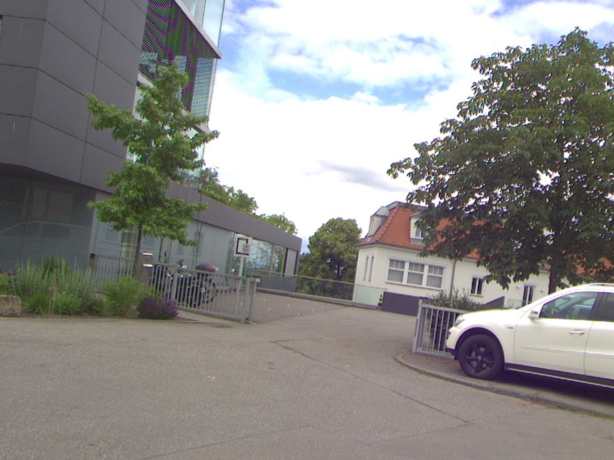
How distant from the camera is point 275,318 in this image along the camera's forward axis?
1815 cm

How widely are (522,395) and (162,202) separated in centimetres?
874

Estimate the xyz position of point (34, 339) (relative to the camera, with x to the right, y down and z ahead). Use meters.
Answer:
(-3.59, 1.43, 8.45)

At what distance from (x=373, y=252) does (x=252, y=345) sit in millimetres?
30085

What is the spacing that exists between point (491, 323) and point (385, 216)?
3284cm

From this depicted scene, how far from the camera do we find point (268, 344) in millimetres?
11444

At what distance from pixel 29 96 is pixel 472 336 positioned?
437 inches

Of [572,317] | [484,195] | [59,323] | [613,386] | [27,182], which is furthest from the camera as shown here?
[27,182]

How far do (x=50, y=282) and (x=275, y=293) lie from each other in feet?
60.4

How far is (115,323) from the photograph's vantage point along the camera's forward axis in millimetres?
11632

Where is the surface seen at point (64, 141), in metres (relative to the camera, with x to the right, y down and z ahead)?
(-5.83, -2.03, 15.75)

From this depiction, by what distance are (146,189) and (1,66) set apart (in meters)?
4.70

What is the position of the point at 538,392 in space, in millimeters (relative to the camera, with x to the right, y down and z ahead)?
(3378, 2293, 8074)

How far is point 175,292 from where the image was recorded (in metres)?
16.1

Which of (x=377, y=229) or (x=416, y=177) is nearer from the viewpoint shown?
(x=416, y=177)

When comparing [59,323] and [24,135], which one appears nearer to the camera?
[59,323]

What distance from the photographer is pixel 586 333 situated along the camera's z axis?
8215 millimetres

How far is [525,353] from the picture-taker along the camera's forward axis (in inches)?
346

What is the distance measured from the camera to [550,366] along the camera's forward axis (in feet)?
28.0

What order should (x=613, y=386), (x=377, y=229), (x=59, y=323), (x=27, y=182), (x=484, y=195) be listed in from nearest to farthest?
(x=613, y=386) → (x=59, y=323) → (x=484, y=195) → (x=27, y=182) → (x=377, y=229)

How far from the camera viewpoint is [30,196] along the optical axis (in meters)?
18.1

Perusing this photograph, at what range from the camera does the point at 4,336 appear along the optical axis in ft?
27.6

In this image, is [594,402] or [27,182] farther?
[27,182]
